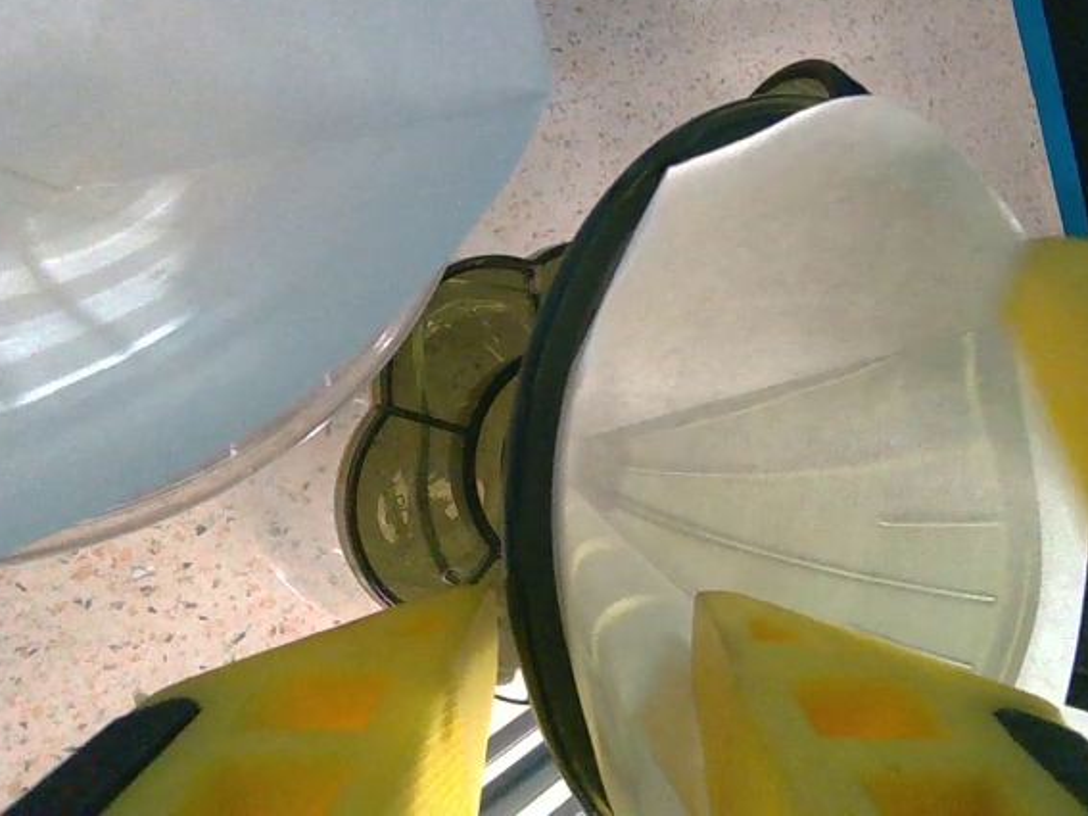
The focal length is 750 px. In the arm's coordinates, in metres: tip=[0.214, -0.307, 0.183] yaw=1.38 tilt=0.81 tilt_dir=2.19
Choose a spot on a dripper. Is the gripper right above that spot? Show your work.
Dripper: at (540, 473)
Where the gripper would land: (415, 556)
Error right in the image ≈ -0.016 m (measured in the arm's xy plane; from this camera angle, the point appears right of the landing spot)
Error up in the image ≈ 0.020 m
Image right, in the arm's axes = (cos(yaw), sin(yaw)) = (cos(1.38), sin(1.38)) = (0.190, 0.982)
Image up, in the arm's axes = (-sin(yaw), cos(yaw)) = (-0.982, 0.190)
Move = error right × image right + error up × image up = -0.016 × (0.190, 0.982) + 0.020 × (-0.982, 0.190) = (-0.023, -0.012) m
Goal = tip + move = (0.214, -0.307) + (-0.023, -0.012) = (0.191, -0.319) m
Length of the move = √((-0.023)² + (-0.012)²) = 0.026 m
Lined up (within 0.02 m)? 0.026 ≥ 0.02, so no
